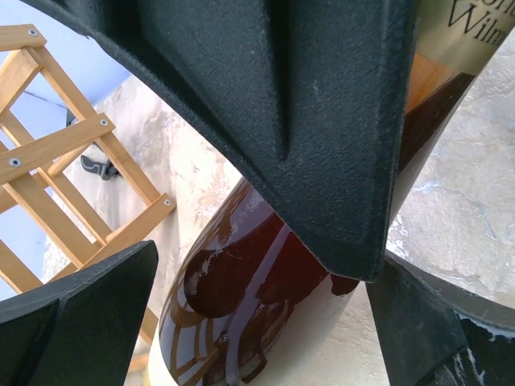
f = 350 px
How far away from the fingertips is the bottle at <256, 301>? Measure in meters. Digits only.
0.029

